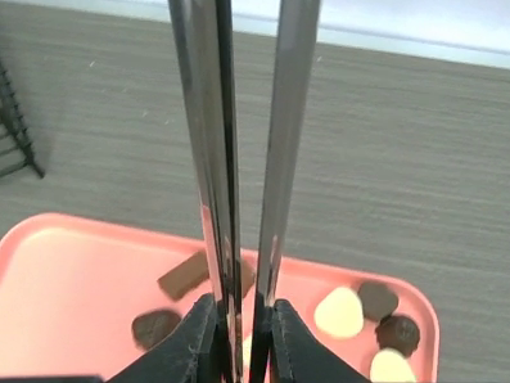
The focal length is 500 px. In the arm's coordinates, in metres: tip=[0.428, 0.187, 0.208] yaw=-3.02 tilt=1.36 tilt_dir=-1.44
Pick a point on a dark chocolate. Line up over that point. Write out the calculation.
Dark chocolate: at (398, 332)
Where the gripper would land: (247, 311)
Offset right in the picture ≈ 0.091 m
Offset up in the picture ≈ 0.050 m (measured parallel to the ground, though from here the point appears below the landing spot)
Picture right, in the arm's axes = (cos(yaw), sin(yaw)) = (cos(-3.02), sin(-3.02)) = (-0.993, -0.121)
Picture up, in the arm's axes = (-sin(yaw), cos(yaw)) = (0.121, -0.993)
Move = offset right · picture right + offset up · picture up = 0.091 · (-0.993, -0.121) + 0.050 · (0.121, -0.993) = (-0.084, -0.061) m
Goal = tip + move = (0.428, 0.187) + (-0.084, -0.061) = (0.344, 0.126) m
Length of the move = √((-0.084)² + (-0.061)²) = 0.104 m
Lined up to begin with (within 0.02 m)? 0.104 ≥ 0.02, so no
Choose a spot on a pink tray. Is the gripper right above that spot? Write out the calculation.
Pink tray: at (67, 283)
Where the gripper would land: (247, 311)
Offset right in the picture ≈ -0.131 m
Offset up in the picture ≈ 0.088 m
Picture right, in the arm's axes = (cos(yaw), sin(yaw)) = (cos(-3.02), sin(-3.02)) = (-0.993, -0.121)
Picture up, in the arm's axes = (-sin(yaw), cos(yaw)) = (0.121, -0.993)
Move = offset right · picture right + offset up · picture up = -0.131 · (-0.993, -0.121) + 0.088 · (0.121, -0.993) = (0.141, -0.072) m
Goal = tip + move = (0.428, 0.187) + (0.141, -0.072) = (0.569, 0.115) m
Length of the move = √(0.141² + (-0.072)²) = 0.158 m
Lined up (within 0.02 m)? 0.158 ≥ 0.02, so no
